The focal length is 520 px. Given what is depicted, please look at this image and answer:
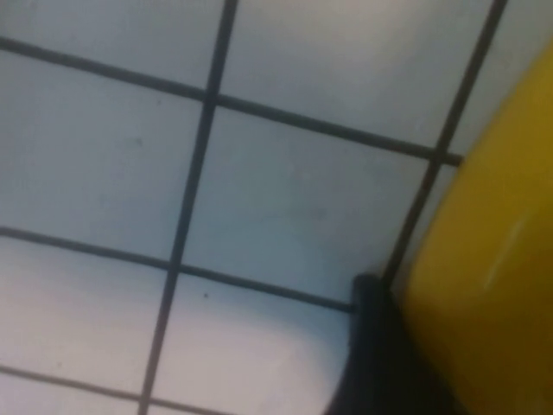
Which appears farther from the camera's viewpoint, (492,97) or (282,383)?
(282,383)

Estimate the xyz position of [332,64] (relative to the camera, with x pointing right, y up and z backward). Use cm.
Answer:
(1.2, 3.2, -10.8)

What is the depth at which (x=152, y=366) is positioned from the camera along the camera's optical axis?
141 millimetres

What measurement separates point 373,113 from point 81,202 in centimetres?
6.9

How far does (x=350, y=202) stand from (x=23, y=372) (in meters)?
0.099

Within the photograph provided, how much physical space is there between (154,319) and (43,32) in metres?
0.071

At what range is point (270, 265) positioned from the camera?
127 mm

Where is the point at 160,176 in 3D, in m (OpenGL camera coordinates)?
(-0.026, 0.009, -0.118)

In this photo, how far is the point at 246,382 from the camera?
0.142 metres

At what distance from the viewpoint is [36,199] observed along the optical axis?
122 millimetres

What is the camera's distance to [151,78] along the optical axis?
0.111 meters

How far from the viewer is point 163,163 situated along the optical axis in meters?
0.117

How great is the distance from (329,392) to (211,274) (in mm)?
47

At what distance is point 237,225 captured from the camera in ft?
0.403

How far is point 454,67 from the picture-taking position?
108mm

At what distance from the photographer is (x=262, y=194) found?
0.392 ft

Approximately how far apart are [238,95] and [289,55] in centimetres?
1.3

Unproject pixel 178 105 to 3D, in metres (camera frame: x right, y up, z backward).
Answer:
(-0.021, 0.024, -0.112)

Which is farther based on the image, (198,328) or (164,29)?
(198,328)
